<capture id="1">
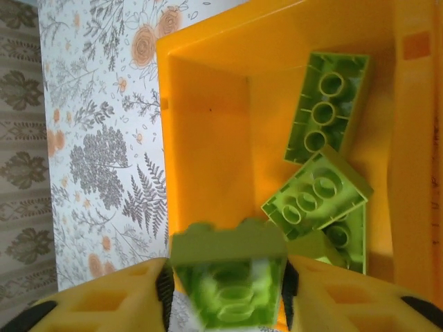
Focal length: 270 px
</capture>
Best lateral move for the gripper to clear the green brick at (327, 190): left.
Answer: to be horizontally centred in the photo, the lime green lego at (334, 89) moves left.
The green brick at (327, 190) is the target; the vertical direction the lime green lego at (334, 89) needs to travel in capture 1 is down.
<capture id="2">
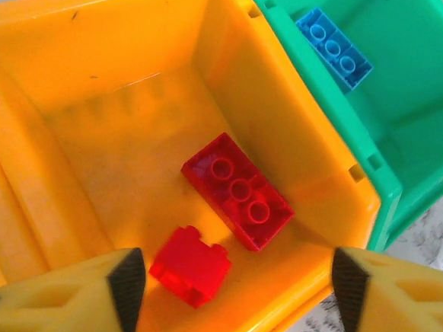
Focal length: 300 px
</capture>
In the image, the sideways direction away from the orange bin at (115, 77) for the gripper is right.
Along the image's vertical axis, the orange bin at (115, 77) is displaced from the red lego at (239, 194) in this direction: up.
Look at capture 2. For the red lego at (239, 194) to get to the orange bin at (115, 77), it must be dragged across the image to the left.
